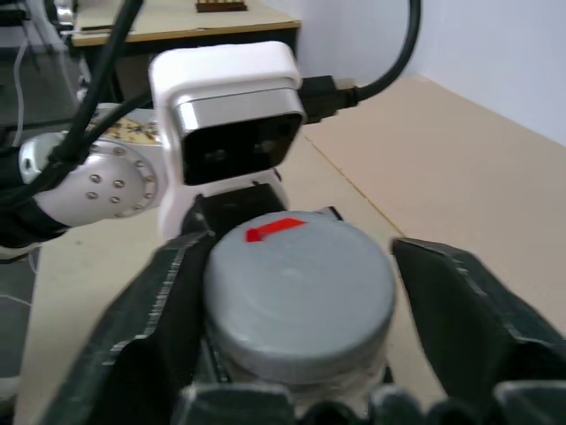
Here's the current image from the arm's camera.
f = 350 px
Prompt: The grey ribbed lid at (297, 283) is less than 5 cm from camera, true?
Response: nope

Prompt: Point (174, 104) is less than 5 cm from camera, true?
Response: nope

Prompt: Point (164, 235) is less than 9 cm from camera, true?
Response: nope

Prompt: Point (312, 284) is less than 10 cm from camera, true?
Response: yep

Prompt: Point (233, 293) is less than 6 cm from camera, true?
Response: nope

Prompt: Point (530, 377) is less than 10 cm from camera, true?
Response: yep

